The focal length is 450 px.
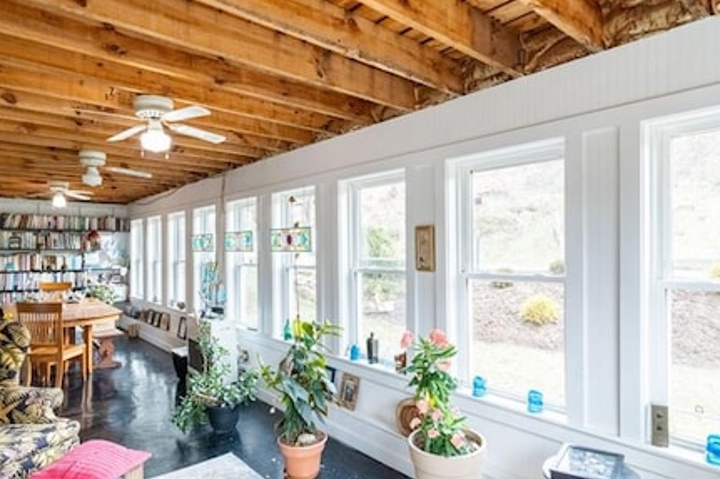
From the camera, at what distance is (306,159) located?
4042 mm

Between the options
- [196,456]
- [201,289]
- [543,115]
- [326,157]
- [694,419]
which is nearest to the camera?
[694,419]

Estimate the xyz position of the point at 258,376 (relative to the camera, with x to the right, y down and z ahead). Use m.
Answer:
(-0.89, 1.22, 3.95)

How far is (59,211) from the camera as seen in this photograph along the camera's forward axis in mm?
7916

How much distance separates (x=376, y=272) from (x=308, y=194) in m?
1.14

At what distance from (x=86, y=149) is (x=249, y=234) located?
1686 mm

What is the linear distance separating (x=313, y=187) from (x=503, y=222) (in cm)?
190

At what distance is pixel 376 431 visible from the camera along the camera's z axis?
3210 millimetres

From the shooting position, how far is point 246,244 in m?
4.97

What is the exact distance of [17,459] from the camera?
2285 millimetres

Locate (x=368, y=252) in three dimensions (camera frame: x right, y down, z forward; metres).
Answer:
(0.07, 0.11, 3.60)

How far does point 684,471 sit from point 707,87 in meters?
1.56

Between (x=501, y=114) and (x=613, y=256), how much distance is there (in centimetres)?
98

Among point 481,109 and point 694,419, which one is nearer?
point 694,419

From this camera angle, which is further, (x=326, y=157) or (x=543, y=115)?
(x=326, y=157)

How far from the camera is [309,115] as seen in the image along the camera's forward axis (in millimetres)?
3618

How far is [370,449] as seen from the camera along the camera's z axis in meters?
3.25

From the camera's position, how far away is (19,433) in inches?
97.9

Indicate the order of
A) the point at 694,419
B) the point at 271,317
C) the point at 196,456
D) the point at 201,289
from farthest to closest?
the point at 201,289, the point at 271,317, the point at 196,456, the point at 694,419

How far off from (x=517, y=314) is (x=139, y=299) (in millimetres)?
7218

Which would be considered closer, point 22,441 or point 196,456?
point 22,441

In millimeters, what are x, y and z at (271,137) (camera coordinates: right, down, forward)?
(-750, -864, 3903)

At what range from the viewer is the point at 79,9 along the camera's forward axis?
5.93 ft
